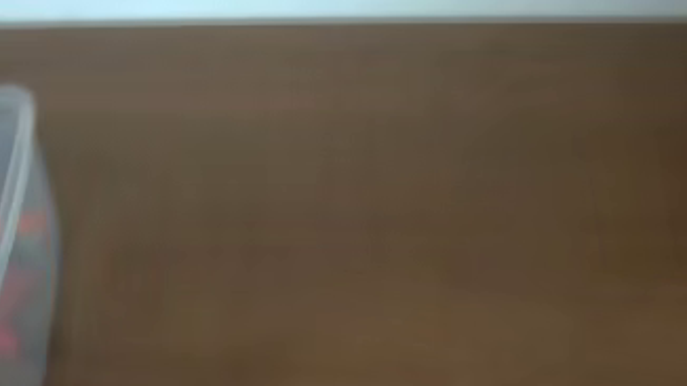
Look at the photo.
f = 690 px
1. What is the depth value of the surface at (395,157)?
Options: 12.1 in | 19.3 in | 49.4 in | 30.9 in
19.3 in
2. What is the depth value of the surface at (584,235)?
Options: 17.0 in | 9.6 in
17.0 in
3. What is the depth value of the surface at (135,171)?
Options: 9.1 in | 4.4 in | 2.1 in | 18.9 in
18.9 in
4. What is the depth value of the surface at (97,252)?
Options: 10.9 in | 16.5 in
16.5 in
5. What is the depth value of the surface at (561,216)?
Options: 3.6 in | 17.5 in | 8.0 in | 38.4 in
17.5 in
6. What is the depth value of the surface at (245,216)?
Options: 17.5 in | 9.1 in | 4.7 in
17.5 in
